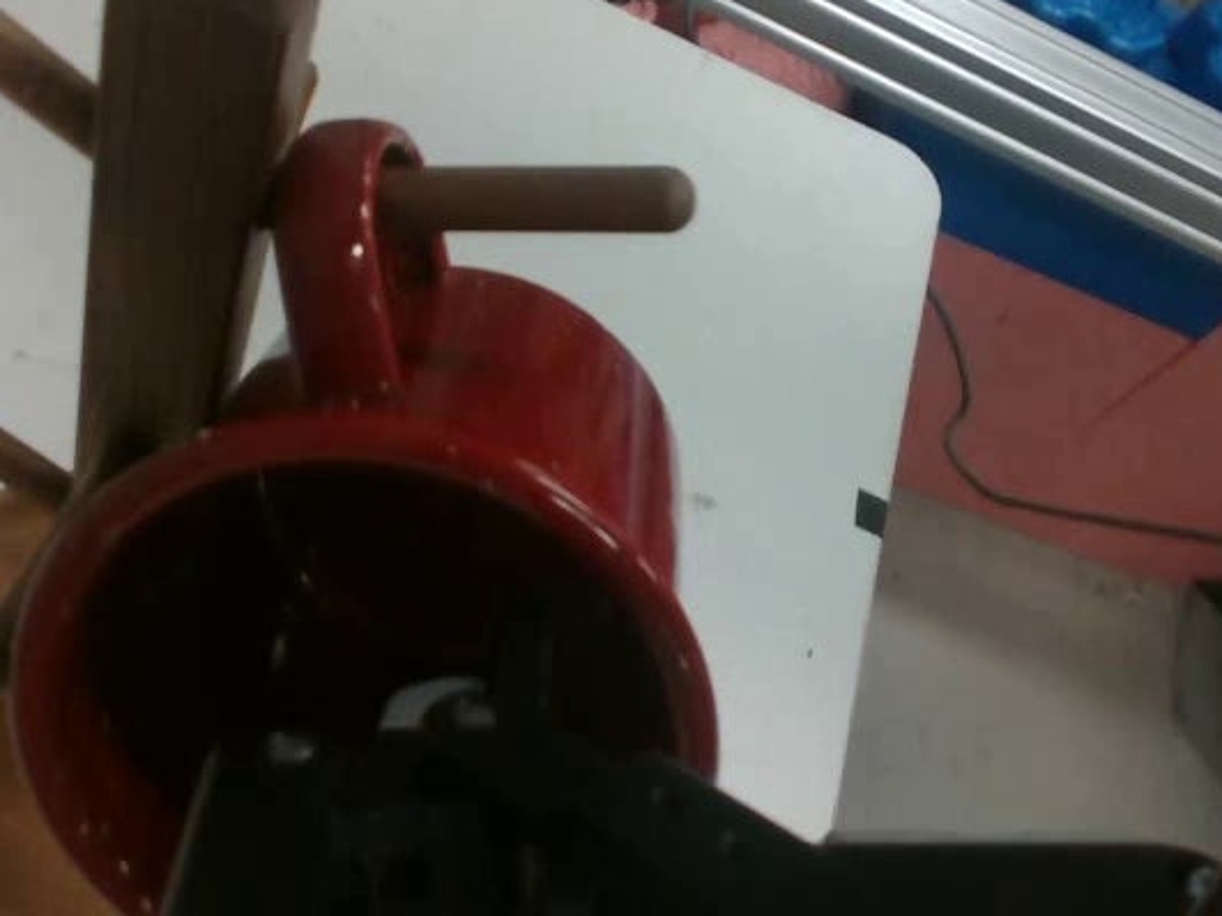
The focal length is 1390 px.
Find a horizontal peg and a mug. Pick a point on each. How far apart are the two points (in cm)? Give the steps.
Horizontal peg: at (546, 201), depth ≈ 19.3 cm
Mug: at (337, 258), depth ≈ 19.5 cm
Gap in the image plane ≈ 3.0 cm
Depth gap = 19.5 − 19.3 = 0.2 cm
Straight-line distance = √(gap in the image plane² + depth gap²) = √(3.0² + 0.2²) = 3.0 cm
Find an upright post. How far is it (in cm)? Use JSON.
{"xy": [187, 132], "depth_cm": 18.8}
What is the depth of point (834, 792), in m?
0.500
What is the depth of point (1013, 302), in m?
1.069
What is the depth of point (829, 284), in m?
0.623
